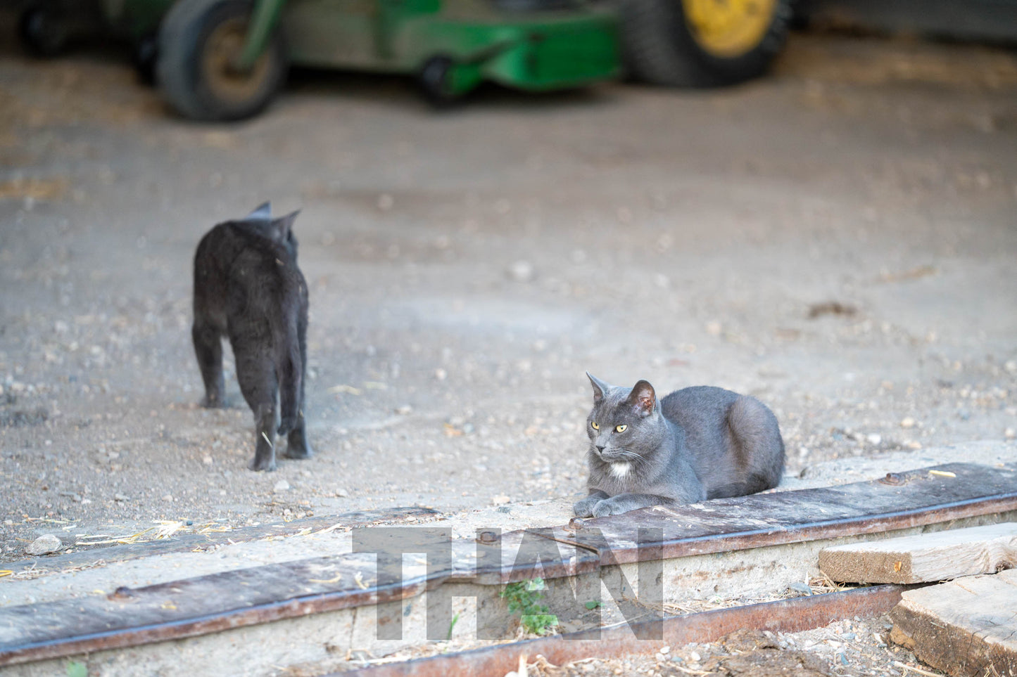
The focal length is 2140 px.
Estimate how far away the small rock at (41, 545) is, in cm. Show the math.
Edges: (25, 548), (62, 542)
Real size ≈ 11.7 cm
Size in pixels = √((62 − 25)² + (548 − 542)²) = 37 px
Distance from the camera = focal length × real size ÷ size in pixels = 2140 × 11.7 ÷ 37 = 676.7 cm
